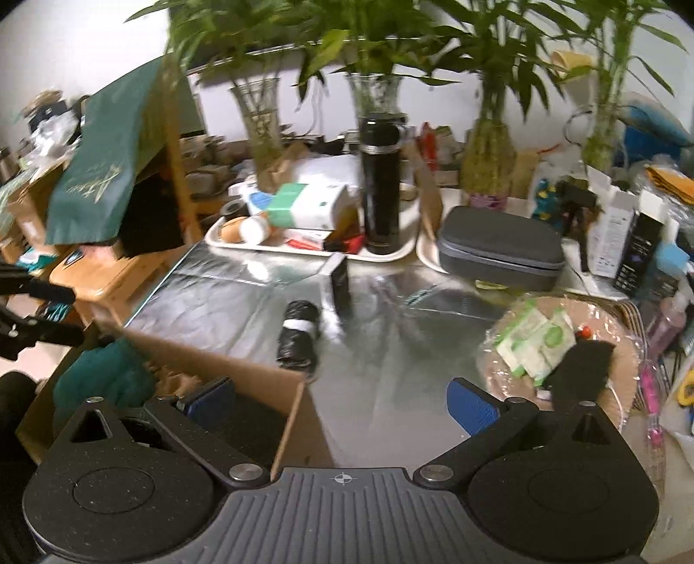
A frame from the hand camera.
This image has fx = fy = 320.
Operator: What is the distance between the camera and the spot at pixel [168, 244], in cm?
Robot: About 79.5 centimetres.
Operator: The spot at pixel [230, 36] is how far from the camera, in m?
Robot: Maybe 0.447 metres.
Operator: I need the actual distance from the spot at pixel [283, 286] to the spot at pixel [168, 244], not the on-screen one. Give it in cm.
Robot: I get 47.4 centimetres.
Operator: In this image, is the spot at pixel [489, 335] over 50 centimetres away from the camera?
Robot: No.
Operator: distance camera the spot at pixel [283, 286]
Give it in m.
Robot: Close to 0.543 metres.
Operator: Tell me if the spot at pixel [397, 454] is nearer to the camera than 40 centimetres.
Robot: Yes.
